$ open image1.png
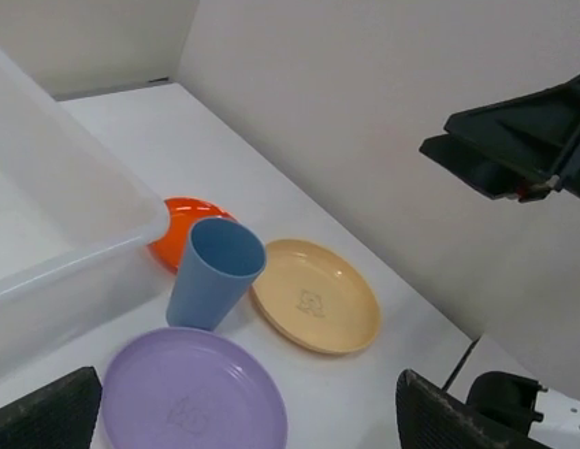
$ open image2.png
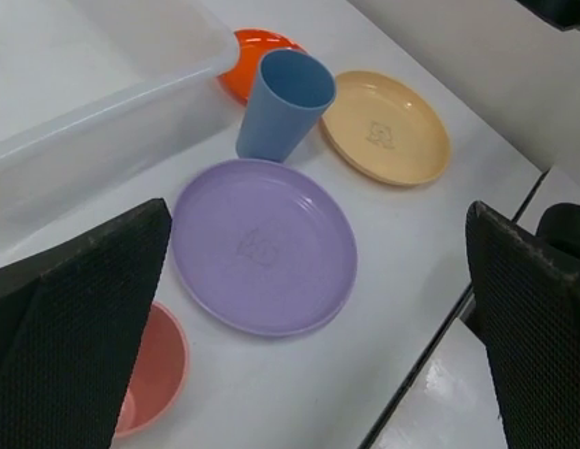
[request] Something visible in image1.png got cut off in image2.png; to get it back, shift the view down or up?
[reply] up
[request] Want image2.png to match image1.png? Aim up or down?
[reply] up
